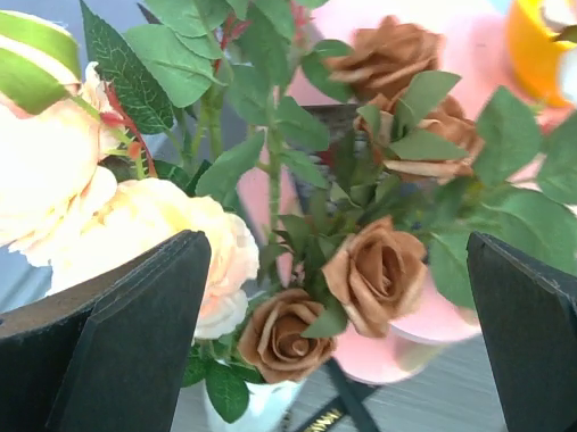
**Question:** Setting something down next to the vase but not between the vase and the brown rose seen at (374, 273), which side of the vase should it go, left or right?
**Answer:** left

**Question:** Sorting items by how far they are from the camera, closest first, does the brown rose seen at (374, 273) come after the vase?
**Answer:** no

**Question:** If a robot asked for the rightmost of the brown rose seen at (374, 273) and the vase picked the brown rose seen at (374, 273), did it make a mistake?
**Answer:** no

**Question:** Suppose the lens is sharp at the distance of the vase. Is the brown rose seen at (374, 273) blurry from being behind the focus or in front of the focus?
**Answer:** in front of the focus

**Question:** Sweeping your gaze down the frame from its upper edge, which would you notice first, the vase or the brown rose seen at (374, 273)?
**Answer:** the brown rose

